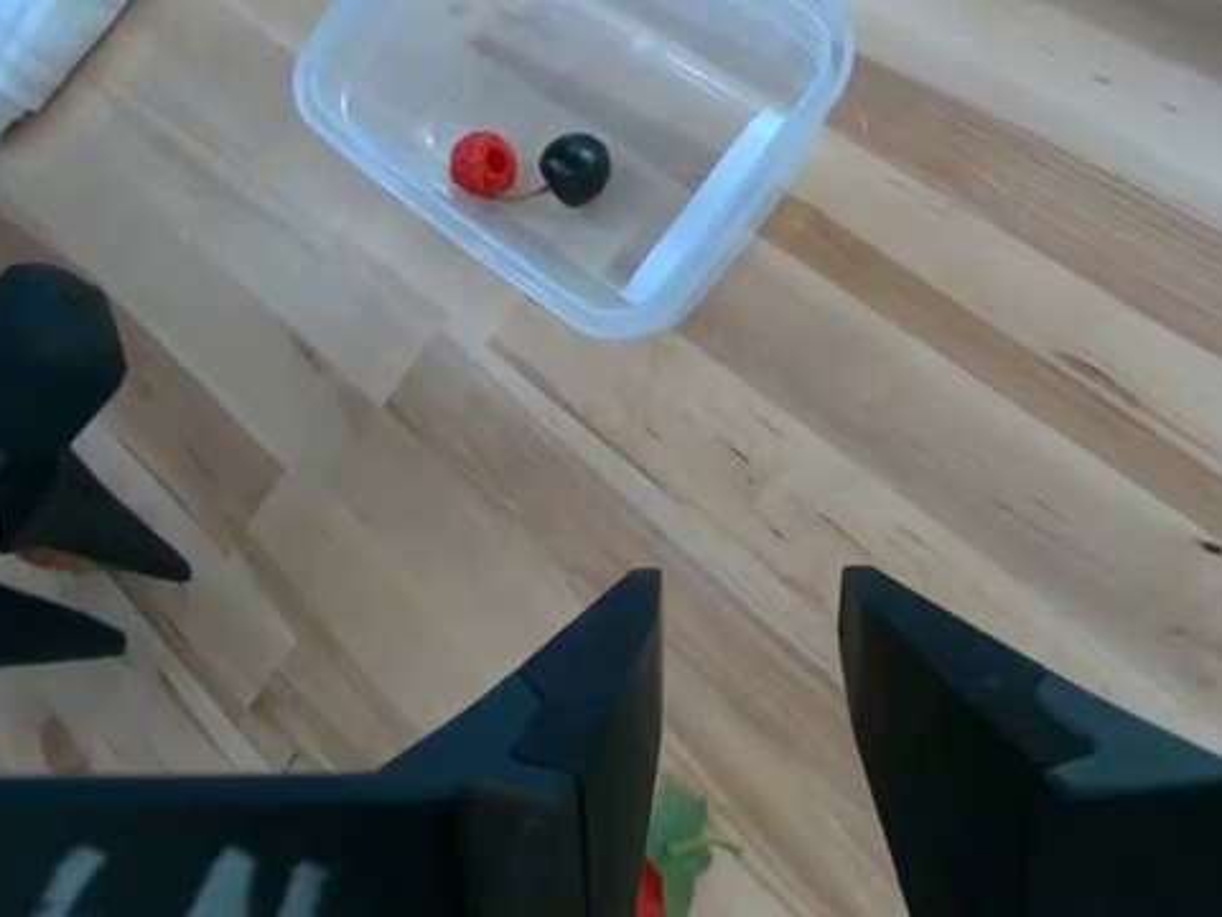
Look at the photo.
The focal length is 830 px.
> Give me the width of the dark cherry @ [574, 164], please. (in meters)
The dark cherry @ [574, 164]: about 0.024 m.
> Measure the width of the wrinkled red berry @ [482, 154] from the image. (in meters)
I'd estimate 0.023 m.
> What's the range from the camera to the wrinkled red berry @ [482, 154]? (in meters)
Roughly 0.300 m.
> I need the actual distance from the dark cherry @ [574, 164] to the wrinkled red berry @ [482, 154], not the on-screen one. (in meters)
It's about 0.039 m.
